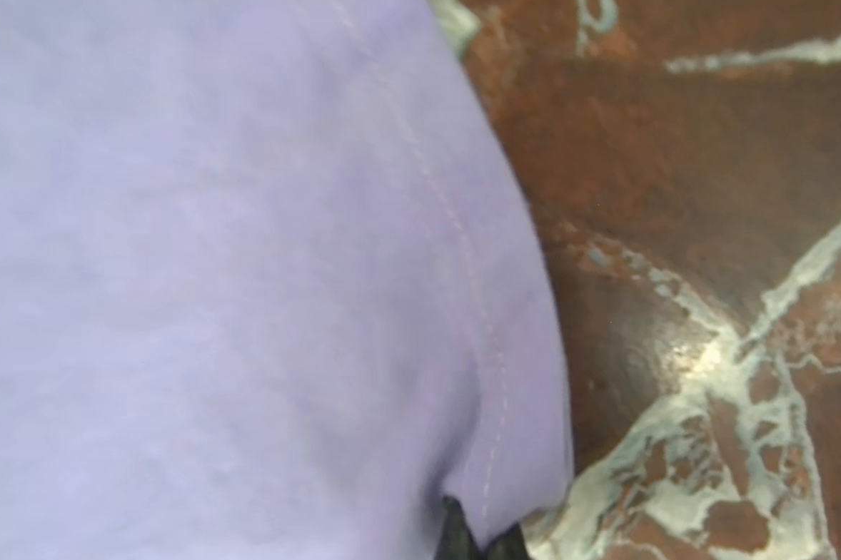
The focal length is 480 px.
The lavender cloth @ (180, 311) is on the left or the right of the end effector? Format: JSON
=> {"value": "left"}
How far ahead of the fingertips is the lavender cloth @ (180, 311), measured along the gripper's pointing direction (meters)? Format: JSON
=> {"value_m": 0.020}
